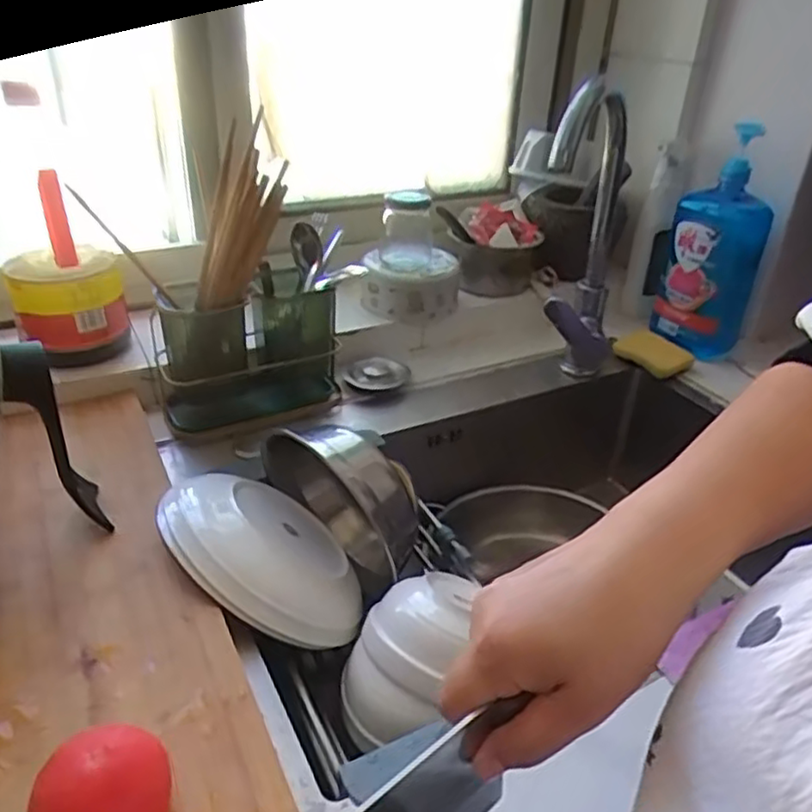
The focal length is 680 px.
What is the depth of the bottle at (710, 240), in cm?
86.4
